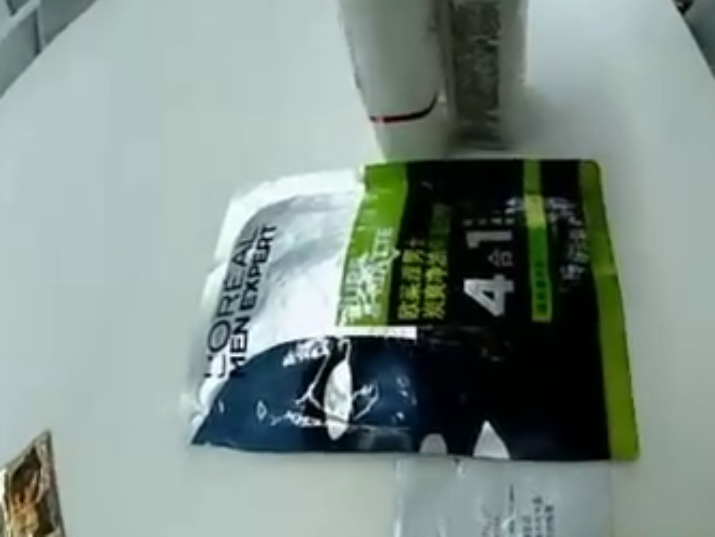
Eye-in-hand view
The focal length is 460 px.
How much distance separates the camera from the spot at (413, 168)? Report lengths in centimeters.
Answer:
18.4
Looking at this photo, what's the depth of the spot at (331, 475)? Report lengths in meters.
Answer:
0.129
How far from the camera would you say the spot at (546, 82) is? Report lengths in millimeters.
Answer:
206
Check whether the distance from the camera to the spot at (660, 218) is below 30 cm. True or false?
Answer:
true
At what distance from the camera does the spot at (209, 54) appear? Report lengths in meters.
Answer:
0.327
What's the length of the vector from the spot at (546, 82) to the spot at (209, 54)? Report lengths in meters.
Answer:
0.260
